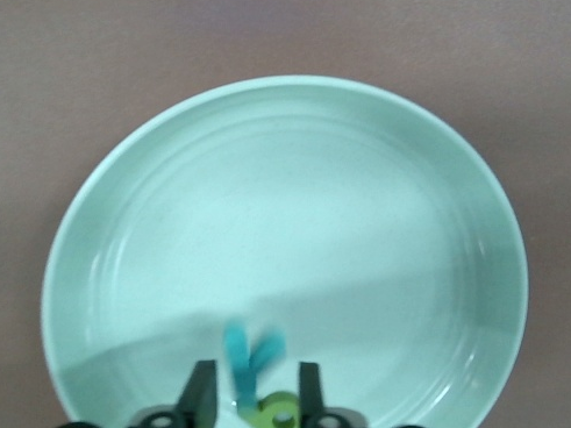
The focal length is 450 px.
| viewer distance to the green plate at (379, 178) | 18.9 cm. |
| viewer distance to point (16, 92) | 17.5 cm. |
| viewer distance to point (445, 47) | 18.9 cm. |
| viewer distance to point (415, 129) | 17.4 cm. |
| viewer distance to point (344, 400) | 21.6 cm. |
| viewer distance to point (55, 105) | 17.8 cm. |
